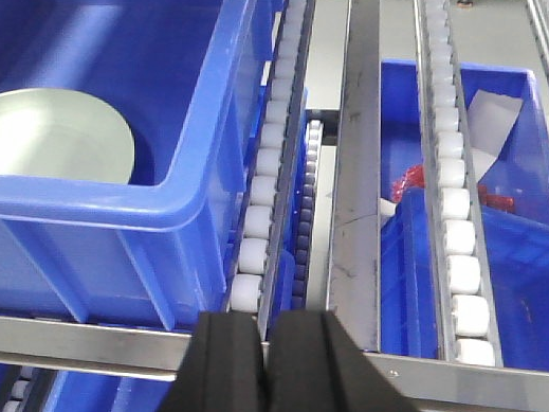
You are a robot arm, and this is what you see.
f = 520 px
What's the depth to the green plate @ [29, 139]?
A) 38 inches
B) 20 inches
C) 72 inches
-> B
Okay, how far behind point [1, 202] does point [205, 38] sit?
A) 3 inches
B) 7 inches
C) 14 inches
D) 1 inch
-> C
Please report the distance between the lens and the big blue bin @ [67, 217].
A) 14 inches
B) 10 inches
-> B
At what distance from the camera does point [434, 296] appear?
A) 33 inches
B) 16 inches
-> B
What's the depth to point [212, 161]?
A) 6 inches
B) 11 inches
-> B
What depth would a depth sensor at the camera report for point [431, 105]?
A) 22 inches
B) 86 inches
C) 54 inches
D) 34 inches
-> A
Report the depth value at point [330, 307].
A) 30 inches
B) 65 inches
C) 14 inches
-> C
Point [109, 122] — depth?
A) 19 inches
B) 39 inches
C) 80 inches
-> A
